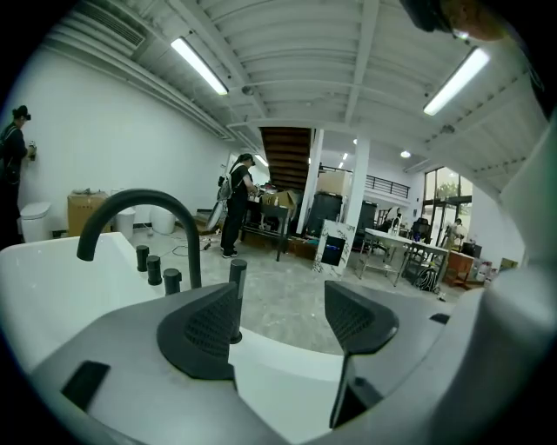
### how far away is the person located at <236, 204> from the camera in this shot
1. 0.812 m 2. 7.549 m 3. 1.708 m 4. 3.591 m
3

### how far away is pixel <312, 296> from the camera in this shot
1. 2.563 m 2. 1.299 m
2

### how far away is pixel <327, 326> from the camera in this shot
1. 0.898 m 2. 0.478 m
1

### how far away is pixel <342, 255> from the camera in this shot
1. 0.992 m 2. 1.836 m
2

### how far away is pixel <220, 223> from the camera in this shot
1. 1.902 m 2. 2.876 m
2

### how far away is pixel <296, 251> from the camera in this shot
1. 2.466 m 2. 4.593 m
1

